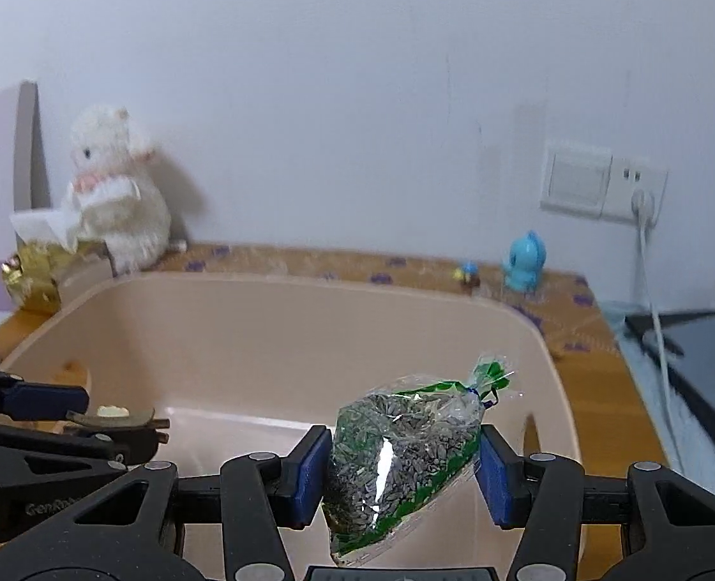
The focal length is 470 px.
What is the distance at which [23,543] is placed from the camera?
5.3 centimetres

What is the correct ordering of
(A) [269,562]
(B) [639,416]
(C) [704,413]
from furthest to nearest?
1. (C) [704,413]
2. (B) [639,416]
3. (A) [269,562]

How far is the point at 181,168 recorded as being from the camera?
2.104ft

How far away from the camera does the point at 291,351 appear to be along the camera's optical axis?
12.69 inches

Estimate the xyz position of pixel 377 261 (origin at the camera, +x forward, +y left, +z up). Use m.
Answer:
(0.621, -0.026, 0.038)

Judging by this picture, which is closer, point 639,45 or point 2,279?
point 639,45

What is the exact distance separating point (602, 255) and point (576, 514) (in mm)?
615

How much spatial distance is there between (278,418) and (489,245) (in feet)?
1.292

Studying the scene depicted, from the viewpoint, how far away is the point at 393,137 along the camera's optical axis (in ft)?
1.902

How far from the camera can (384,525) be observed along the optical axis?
109mm

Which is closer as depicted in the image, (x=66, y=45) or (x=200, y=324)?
(x=200, y=324)

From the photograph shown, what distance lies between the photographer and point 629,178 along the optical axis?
0.538 metres

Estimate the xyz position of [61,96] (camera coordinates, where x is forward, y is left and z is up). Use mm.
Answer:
(612, 477, 317)

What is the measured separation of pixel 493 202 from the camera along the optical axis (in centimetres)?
59.5

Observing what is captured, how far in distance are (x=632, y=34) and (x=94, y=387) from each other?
0.667 metres

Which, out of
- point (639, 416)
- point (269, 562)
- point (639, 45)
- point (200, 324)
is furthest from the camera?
point (639, 45)

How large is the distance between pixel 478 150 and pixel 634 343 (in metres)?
0.321

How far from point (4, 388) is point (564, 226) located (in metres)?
0.619

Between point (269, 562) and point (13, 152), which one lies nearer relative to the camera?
point (269, 562)

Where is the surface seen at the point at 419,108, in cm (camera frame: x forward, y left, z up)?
(55.7, -7.2, 22.5)

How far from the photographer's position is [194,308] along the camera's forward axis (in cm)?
31.9

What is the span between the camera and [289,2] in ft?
1.698

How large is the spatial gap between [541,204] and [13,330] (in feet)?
2.254
